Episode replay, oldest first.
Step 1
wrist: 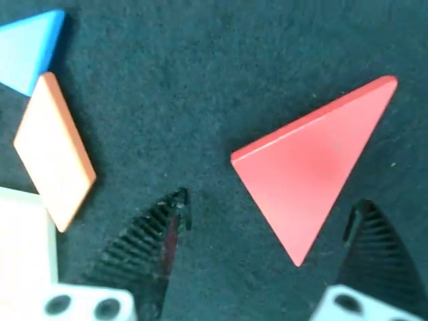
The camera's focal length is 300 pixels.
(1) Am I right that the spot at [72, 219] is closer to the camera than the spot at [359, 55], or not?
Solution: no
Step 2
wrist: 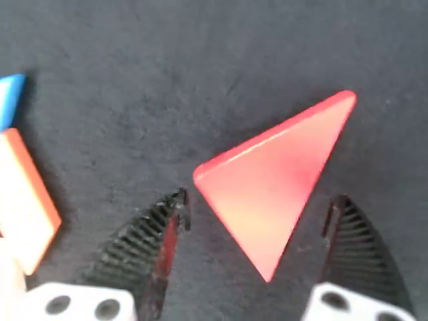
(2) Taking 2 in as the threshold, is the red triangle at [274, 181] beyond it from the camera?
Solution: yes
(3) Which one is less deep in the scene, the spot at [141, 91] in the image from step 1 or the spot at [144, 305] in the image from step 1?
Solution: spot at [144, 305] in the image from step 1
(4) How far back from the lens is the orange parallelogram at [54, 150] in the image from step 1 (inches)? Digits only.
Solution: 5.1
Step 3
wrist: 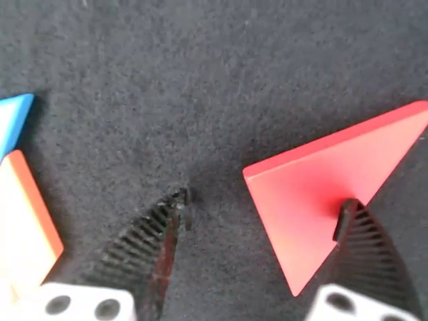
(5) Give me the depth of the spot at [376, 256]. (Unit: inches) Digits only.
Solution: 3.4
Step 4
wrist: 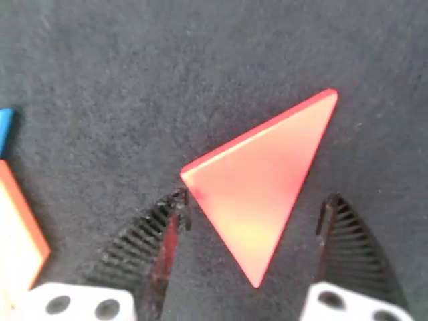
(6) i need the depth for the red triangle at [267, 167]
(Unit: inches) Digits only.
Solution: 4.9
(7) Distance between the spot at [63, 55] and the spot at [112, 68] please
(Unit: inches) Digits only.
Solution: 0.7
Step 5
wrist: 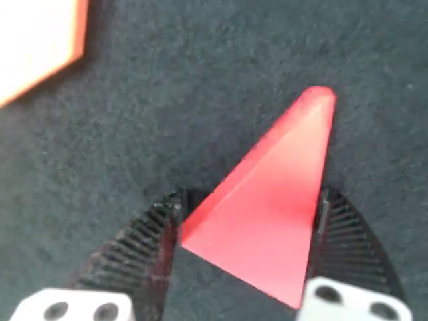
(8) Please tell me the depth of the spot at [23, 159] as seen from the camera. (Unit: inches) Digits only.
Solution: 4.3
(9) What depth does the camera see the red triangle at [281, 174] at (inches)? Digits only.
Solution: 4.1
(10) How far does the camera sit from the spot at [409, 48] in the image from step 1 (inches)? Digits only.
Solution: 4.4
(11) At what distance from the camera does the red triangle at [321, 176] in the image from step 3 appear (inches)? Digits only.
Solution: 4.4
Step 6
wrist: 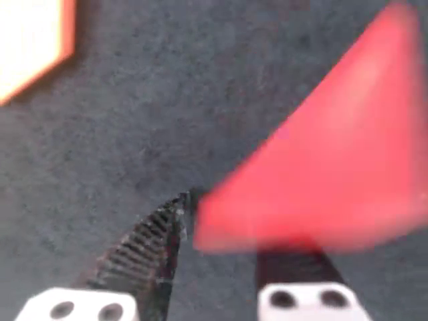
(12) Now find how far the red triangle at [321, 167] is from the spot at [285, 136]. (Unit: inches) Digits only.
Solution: 0.7
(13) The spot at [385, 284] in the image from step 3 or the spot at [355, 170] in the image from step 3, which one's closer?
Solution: spot at [385, 284] in the image from step 3
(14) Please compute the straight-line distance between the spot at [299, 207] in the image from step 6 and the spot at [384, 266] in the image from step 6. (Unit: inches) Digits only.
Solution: 2.1
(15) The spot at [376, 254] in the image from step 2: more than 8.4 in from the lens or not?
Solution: no
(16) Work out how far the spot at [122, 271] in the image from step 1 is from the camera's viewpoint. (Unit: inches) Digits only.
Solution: 3.4
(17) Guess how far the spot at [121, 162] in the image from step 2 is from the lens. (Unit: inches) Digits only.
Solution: 5.2
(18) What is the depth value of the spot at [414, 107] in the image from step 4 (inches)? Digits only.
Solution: 4.8
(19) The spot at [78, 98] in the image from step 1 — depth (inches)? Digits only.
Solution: 4.9
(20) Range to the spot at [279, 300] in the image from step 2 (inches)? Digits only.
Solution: 6.5
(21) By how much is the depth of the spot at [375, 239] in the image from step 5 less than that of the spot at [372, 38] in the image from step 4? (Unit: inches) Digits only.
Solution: 0.8
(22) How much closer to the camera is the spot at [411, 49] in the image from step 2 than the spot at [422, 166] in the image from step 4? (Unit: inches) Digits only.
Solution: 0.9
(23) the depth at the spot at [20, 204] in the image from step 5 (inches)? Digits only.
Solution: 4.7
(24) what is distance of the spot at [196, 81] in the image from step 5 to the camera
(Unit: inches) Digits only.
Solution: 3.8
